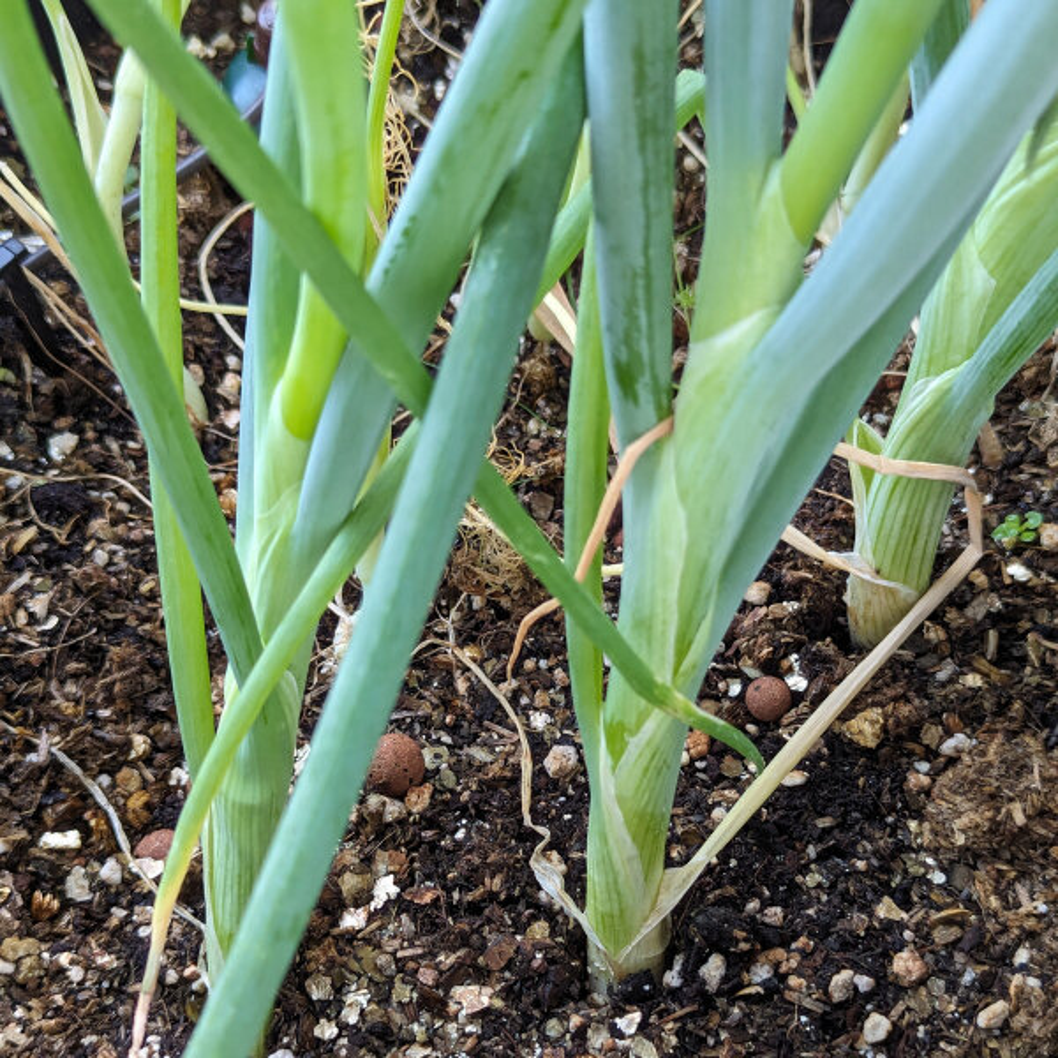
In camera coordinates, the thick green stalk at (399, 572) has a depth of 0.335 metres.
